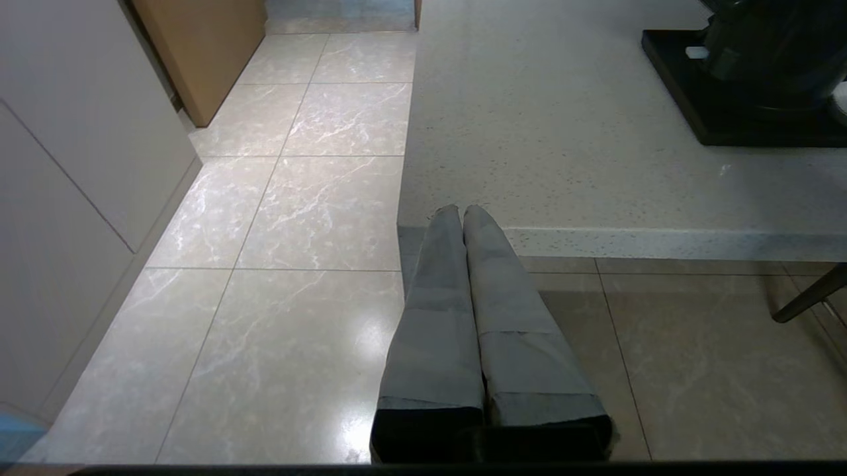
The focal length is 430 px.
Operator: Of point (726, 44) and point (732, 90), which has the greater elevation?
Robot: point (726, 44)
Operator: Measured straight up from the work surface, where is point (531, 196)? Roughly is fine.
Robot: 0cm
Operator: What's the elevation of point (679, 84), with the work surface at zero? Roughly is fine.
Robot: 2cm
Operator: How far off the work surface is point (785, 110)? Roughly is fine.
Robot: 2cm
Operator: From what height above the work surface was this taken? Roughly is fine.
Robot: 27cm
